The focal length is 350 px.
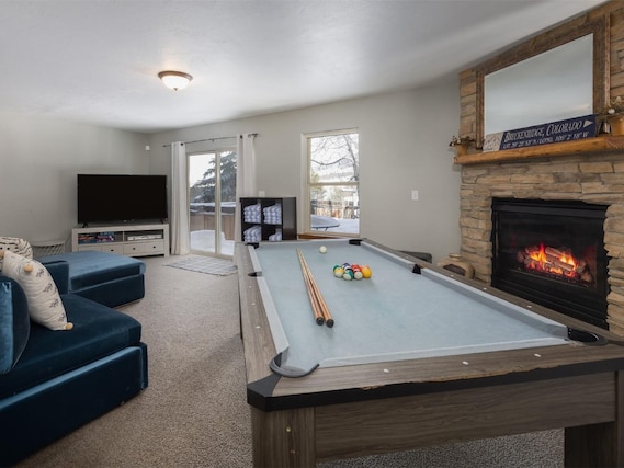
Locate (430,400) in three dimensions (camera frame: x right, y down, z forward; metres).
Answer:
(0.29, 0.41, 0.87)

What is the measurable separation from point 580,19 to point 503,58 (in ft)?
2.08

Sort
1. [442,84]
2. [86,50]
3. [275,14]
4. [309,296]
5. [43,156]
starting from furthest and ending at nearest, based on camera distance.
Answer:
[43,156] → [442,84] → [86,50] → [275,14] → [309,296]

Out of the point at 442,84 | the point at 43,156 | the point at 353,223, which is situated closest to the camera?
the point at 442,84

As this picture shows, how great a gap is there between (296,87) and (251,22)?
149 centimetres

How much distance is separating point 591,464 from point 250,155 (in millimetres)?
5080

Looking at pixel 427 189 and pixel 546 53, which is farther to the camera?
pixel 427 189

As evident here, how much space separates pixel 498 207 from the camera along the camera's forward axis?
3.25 meters

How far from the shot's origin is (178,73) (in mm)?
3506

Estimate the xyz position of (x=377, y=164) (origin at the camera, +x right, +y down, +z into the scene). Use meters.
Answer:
(0.81, -0.85, 4.30)

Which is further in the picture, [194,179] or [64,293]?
[194,179]

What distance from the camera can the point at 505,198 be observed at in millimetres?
3159

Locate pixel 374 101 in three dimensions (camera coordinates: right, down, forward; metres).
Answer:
(0.76, -1.62, 4.29)

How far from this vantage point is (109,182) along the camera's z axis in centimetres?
613

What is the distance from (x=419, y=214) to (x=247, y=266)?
8.35ft

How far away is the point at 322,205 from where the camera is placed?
4.95m

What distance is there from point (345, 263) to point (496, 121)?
6.74 ft

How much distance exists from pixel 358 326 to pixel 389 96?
3.56 m

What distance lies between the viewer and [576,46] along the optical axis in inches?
96.2

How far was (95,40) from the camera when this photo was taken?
2.79m

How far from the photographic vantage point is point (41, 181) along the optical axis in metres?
5.61

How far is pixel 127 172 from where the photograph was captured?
22.2 feet

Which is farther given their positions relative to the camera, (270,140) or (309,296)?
(270,140)
